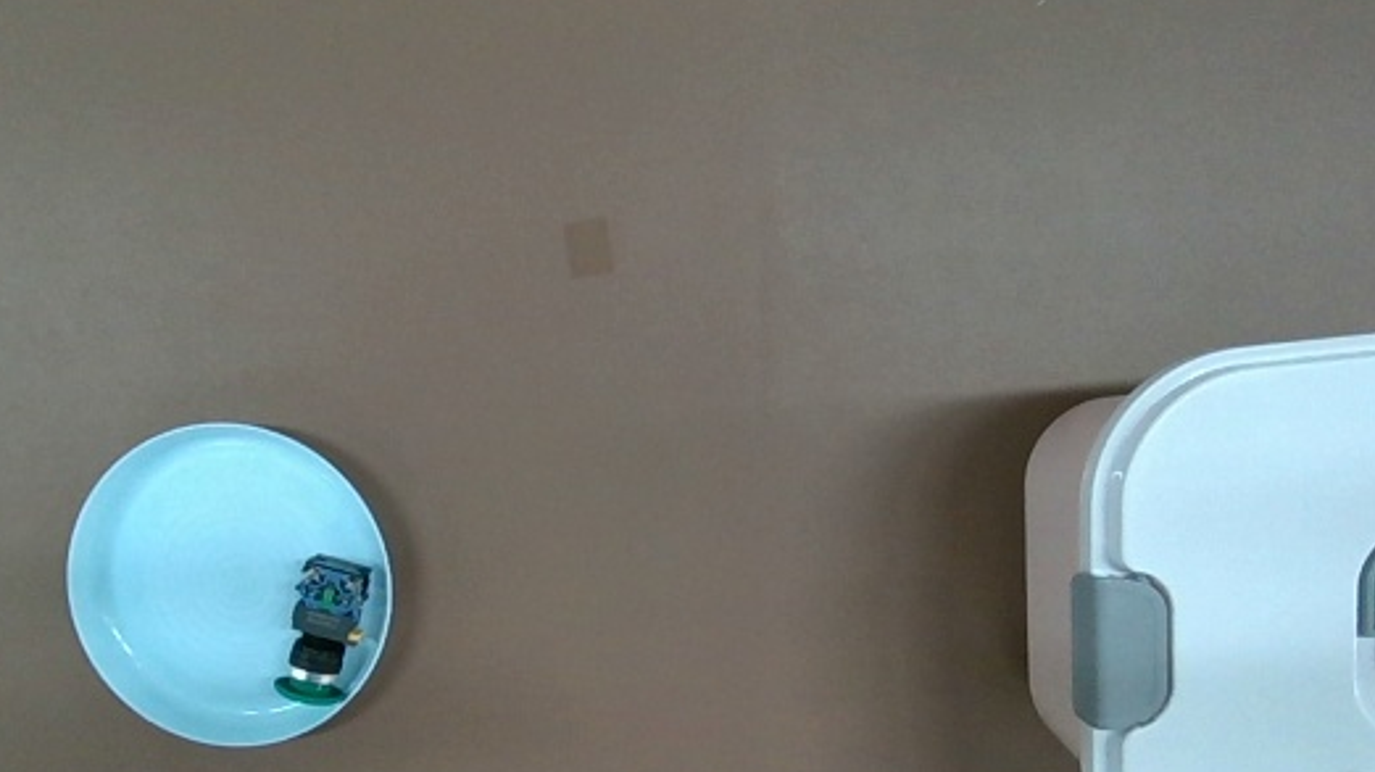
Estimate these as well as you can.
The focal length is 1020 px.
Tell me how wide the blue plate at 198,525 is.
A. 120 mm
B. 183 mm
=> B.
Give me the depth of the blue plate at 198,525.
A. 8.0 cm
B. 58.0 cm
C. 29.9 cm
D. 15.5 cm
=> B.
